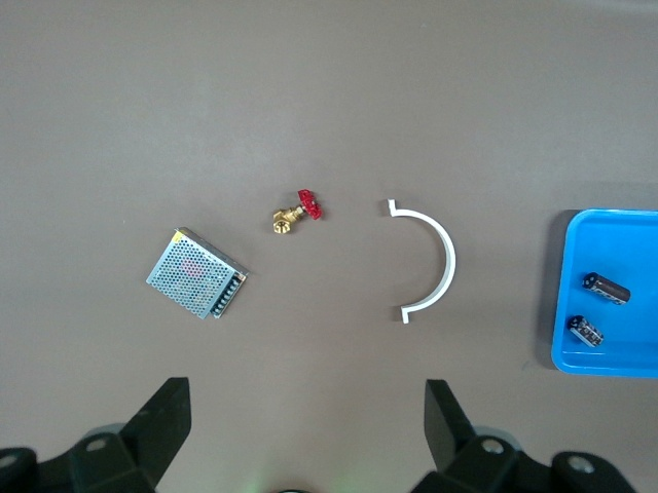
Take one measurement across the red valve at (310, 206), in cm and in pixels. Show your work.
Actual span ~ 4.8 cm
Edges: (301, 190), (317, 217)
Span in pixels = sqrt((317 - 301)**2 + (217 - 190)**2) = 31 px
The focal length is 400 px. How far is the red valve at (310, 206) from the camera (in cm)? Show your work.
Depth = focal length * actual span / span in pixels = 400 * 4.8 / 31 = 61.9 cm
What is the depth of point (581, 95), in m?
0.601
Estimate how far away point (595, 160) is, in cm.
61.5
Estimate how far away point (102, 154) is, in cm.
63.2
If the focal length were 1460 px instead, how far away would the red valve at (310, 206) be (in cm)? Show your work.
Depth = focal length * actual span / span in pixels = 1460 * 4.8 / 31 = 226.1 cm
